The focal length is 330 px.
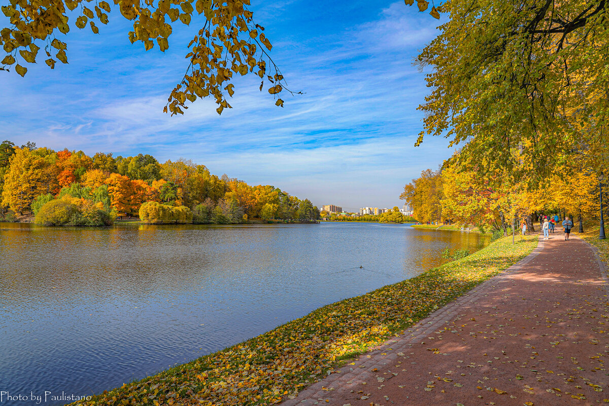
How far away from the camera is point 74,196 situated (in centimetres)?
4831

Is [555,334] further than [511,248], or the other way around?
[511,248]

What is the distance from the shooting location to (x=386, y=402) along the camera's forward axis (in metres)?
3.73

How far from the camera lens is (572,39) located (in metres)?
14.3

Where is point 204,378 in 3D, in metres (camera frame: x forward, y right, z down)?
(4.98, -1.52, 2.68)

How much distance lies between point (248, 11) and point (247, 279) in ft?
41.0

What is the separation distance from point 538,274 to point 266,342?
30.9ft

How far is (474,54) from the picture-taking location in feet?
25.3

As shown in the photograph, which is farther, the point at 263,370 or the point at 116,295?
the point at 116,295

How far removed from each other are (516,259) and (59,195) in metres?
58.9

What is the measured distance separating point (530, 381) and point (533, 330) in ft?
6.88

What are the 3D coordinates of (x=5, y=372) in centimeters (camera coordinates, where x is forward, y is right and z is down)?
(625, -573, 325)

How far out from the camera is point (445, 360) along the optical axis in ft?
15.5

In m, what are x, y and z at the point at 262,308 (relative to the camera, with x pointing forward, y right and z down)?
(10.03, -1.29, 3.25)

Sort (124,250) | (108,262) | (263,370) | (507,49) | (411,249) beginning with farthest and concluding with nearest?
(411,249)
(124,250)
(108,262)
(507,49)
(263,370)

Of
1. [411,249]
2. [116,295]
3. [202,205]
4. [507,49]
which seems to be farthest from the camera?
[202,205]

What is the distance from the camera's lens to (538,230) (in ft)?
115

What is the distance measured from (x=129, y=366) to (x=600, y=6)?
11833mm

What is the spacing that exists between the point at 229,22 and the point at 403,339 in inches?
215

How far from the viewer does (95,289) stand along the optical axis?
11977 millimetres

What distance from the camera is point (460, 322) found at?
6.43 metres

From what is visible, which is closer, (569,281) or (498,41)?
(498,41)

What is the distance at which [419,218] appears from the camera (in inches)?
3049
